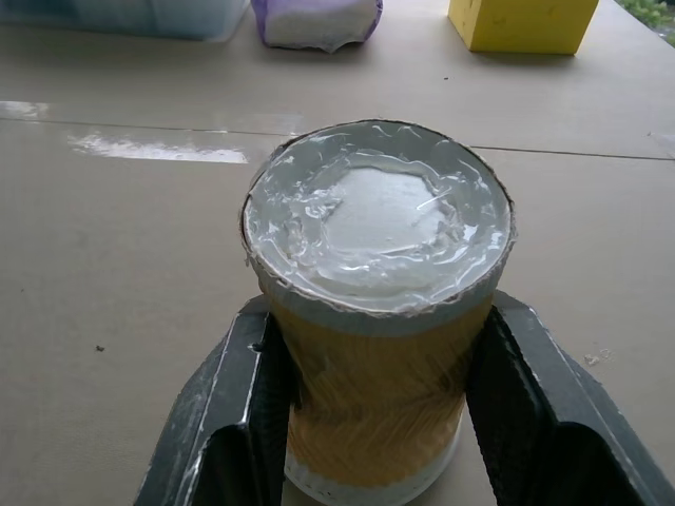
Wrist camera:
> Find how much deeper point (78,342) is than point (475,194) in this image. Answer in a sentence.
Behind point (475,194), at a greater camera distance, sits point (78,342), by 7.6 cm.
> How far away does point (296,218) sit from the point where this was shot? Answer in a sentence.
The distance from the camera to point (296,218) comes out to 7.2 cm.
> In this picture, how far from the camera is point (384,241)? Tell me briefly.
The depth of point (384,241) is 6.9 cm.
> Depth of point (403,51) from the viewer? Tell me briefly.
Point (403,51) is at a depth of 36.7 cm.
> depth from camera for point (483,258)
Answer in a sentence.
Relative to the camera, point (483,258) sits at a depth of 6.5 cm.
> Report the depth value at point (476,219). Tell me briefly.
The camera sees point (476,219) at a depth of 7.1 cm.
